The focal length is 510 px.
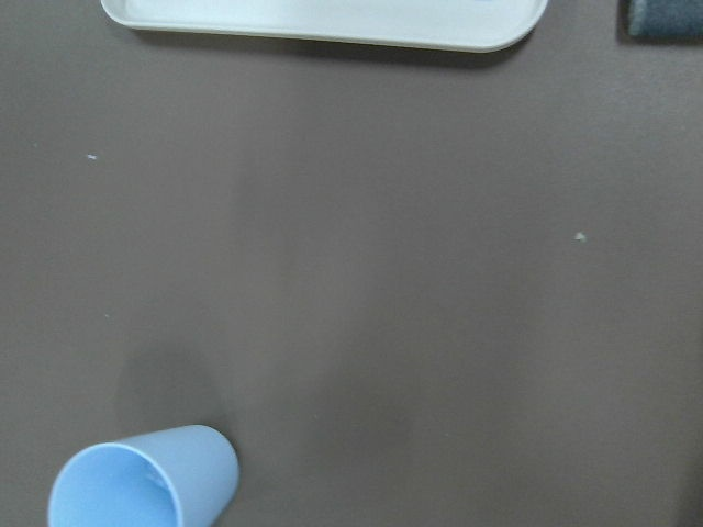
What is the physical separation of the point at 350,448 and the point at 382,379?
4.7cm

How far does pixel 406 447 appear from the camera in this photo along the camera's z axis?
302mm

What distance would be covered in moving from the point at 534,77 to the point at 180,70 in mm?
237

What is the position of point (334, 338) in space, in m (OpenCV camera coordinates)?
(-0.011, 0.048, 0.317)

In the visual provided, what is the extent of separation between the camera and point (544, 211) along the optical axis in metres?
0.293

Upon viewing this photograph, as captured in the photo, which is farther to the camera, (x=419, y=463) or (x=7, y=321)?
(x=7, y=321)

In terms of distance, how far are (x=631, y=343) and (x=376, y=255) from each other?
0.494ft

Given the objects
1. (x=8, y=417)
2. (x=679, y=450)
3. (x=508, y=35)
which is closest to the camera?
(x=679, y=450)

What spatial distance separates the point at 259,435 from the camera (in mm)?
324

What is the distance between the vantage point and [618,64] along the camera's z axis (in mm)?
289

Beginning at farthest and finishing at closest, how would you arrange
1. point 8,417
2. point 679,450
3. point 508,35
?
point 8,417, point 508,35, point 679,450

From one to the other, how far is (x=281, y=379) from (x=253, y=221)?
0.105 meters

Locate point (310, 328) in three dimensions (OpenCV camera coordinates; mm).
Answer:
(-27, 42, 321)

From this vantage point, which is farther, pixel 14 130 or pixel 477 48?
pixel 14 130

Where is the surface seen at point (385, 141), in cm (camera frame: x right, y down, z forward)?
(2.0, -7.6, 31.9)

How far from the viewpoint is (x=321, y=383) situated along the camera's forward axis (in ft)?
1.039

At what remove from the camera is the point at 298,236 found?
0.328 m

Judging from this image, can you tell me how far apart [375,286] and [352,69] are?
0.460 ft

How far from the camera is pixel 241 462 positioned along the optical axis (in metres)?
0.325

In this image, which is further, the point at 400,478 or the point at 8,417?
the point at 8,417

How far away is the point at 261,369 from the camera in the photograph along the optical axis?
327mm

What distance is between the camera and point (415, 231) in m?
0.310

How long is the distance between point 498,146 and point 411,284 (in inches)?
3.82
